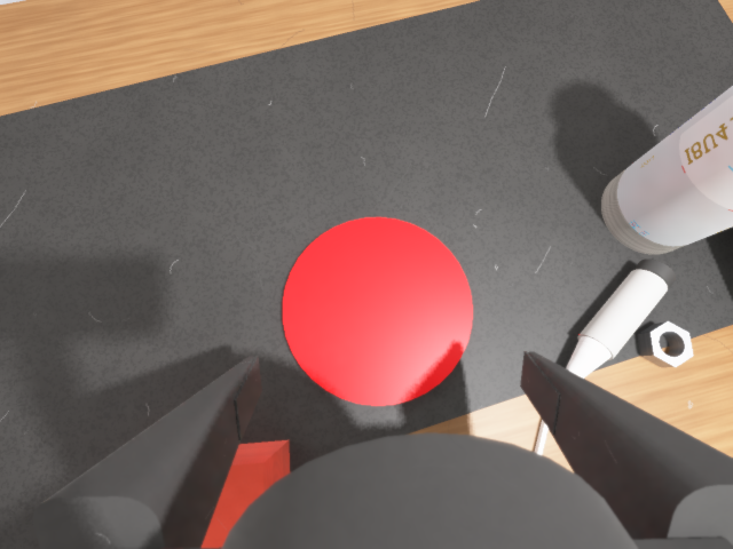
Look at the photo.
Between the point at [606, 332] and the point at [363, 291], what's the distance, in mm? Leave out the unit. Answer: 118
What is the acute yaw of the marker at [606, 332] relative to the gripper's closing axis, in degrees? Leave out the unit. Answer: 45
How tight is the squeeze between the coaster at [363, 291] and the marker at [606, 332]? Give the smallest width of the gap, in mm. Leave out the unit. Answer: 46
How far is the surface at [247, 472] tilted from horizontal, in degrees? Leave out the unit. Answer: 0
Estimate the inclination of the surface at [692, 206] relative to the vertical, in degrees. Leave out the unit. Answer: 0
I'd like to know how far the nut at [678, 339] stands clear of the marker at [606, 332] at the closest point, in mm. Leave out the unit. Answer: 6
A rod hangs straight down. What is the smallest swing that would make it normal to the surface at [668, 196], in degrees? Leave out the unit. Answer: 90
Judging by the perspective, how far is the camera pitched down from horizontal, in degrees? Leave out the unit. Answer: 76
